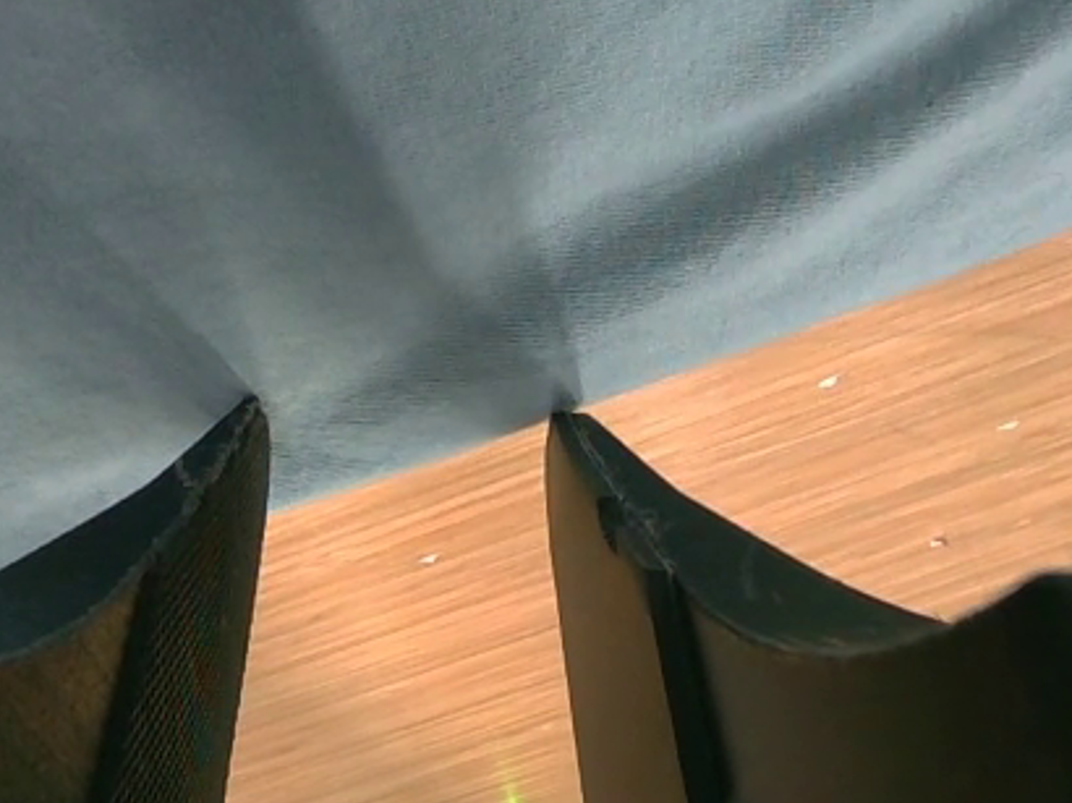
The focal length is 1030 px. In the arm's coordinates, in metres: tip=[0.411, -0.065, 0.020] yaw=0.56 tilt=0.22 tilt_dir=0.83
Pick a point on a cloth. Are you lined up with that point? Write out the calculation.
Cloth: pixel (414, 53)
Going straight down, the gripper lands at: (405, 388)
Offset right in the picture: about 0.001 m
Offset up in the picture: about 0.058 m
Picture right, in the arm's axes = (cos(yaw), sin(yaw)) = (cos(0.56), sin(0.56)) = (0.847, 0.531)
Picture up, in the arm's axes = (-sin(yaw), cos(yaw)) = (-0.531, 0.847)
Move = offset right * picture right + offset up * picture up = 0.001 * (0.847, 0.531) + 0.058 * (-0.531, 0.847) = (-0.030, 0.050) m
Target = tip + move = (0.411, -0.065) + (-0.030, 0.050) = (0.381, -0.015) m
Length of the move = sqrt((-0.030)^2 + 0.050^2) = 0.058 m
Lined up (within 0.02 m)? 0.058 >= 0.02, so no
